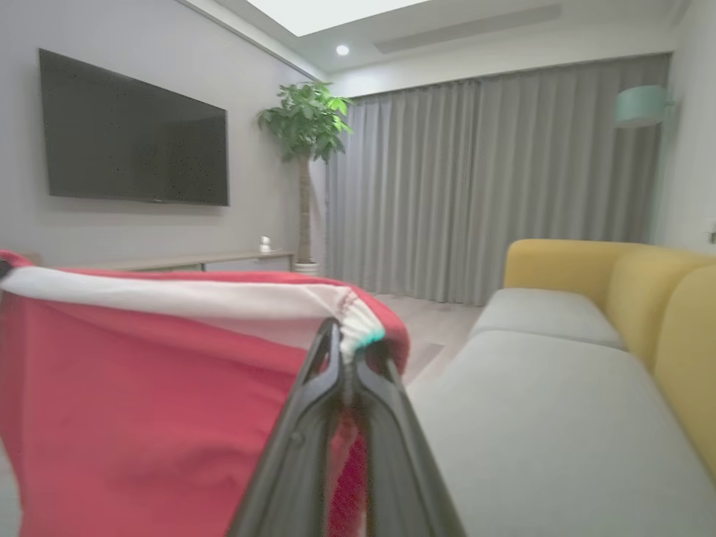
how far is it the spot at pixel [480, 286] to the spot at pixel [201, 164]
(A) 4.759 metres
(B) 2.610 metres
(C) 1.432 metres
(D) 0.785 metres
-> (B) 2.610 metres
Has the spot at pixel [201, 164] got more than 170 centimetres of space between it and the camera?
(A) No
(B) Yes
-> (B) Yes
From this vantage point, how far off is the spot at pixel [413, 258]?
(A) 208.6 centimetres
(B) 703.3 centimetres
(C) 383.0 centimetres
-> (C) 383.0 centimetres
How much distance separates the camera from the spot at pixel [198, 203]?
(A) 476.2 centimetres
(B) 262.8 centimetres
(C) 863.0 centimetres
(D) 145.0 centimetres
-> (B) 262.8 centimetres
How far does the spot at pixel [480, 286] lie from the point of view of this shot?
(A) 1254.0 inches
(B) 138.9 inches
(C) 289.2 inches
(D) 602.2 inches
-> (B) 138.9 inches
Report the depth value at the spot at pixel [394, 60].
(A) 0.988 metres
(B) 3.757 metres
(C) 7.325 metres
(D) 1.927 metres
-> (B) 3.757 metres
